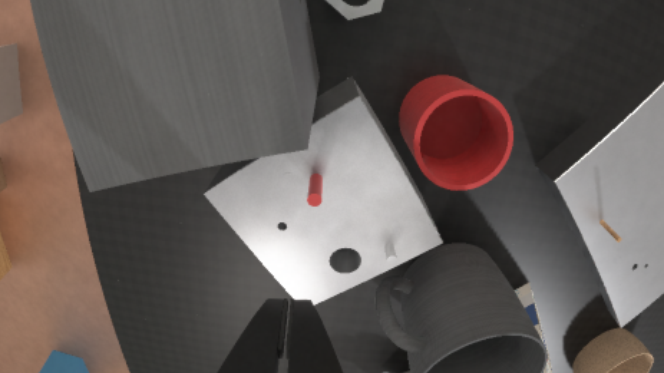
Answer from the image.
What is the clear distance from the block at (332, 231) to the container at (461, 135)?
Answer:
0.008 m
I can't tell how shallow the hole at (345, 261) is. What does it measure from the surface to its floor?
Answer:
0.022 m
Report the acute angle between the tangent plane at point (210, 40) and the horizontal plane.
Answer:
0 deg
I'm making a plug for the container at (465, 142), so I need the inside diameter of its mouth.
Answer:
0.051 m
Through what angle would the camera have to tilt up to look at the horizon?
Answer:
65 deg
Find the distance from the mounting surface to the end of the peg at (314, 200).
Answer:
0.022 m
